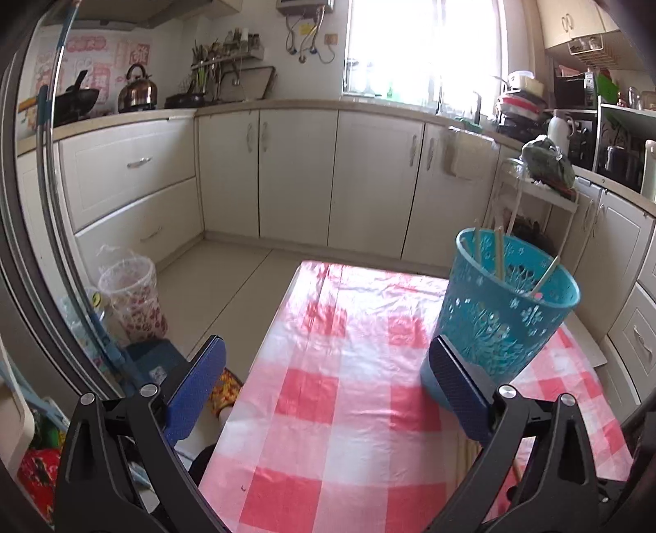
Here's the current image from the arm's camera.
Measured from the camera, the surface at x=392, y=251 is 1215 millimeters away.
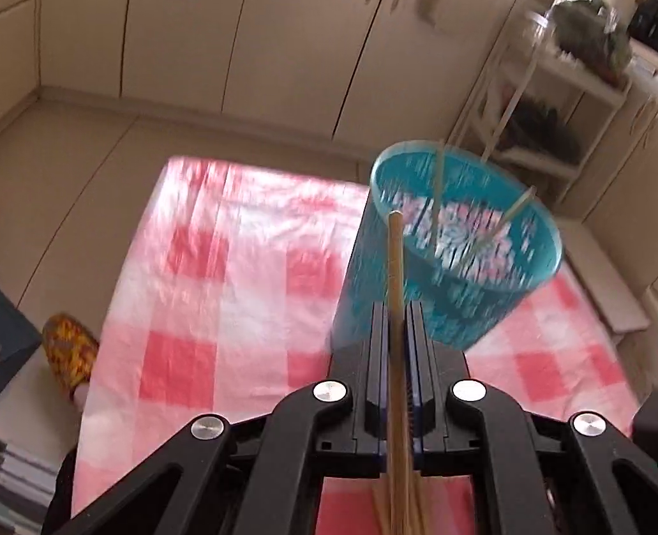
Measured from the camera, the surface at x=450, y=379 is 87 millimeters away.
